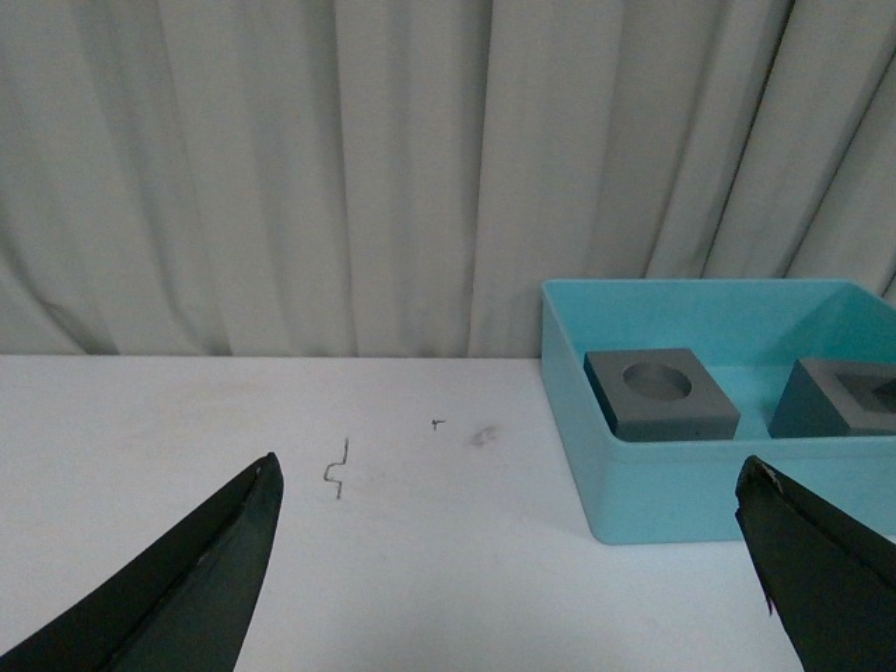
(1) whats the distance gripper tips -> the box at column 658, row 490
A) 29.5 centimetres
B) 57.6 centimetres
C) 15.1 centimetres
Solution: A
